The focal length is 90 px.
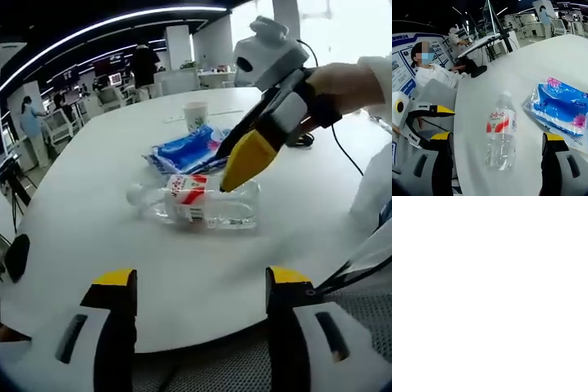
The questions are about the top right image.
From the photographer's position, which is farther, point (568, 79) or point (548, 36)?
point (548, 36)

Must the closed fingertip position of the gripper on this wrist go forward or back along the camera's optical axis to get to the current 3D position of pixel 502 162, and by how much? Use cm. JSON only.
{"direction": "back", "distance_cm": 2.0}

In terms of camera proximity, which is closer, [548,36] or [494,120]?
[494,120]

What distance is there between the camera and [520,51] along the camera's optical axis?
45.6 cm

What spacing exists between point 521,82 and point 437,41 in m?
4.392

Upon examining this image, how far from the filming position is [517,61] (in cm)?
37.4

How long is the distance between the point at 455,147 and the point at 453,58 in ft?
15.461

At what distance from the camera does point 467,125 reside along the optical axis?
0.803ft

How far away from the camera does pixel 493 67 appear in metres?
0.432

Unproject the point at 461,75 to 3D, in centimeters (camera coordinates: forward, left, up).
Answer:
(101.1, 36.3, 28.5)

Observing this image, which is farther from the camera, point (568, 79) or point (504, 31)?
point (504, 31)

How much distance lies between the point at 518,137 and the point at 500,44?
1.988 meters

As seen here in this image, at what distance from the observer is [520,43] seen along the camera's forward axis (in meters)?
2.965

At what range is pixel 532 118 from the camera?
0.170 metres

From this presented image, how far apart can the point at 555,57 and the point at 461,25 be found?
507.7 centimetres

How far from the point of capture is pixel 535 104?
0.520 feet

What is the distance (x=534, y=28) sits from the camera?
2775mm

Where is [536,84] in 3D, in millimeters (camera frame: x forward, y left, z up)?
(228, -139, 40)

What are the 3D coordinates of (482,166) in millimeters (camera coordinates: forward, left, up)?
(143, 20, -150)

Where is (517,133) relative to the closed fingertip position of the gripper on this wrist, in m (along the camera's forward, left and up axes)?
(0.037, -0.038, -0.025)

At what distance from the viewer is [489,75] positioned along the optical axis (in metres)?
0.396

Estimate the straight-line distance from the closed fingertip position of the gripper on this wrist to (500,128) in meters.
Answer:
0.006

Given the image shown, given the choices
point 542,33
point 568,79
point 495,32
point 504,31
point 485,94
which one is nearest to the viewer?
point 568,79

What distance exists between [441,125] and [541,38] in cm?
444.6

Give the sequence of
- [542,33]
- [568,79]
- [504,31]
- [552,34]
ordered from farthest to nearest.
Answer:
[542,33] → [552,34] → [504,31] → [568,79]

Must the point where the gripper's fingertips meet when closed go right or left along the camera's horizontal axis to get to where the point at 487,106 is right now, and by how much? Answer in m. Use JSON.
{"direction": "left", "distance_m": 0.026}

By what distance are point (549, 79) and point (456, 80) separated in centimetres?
86.2
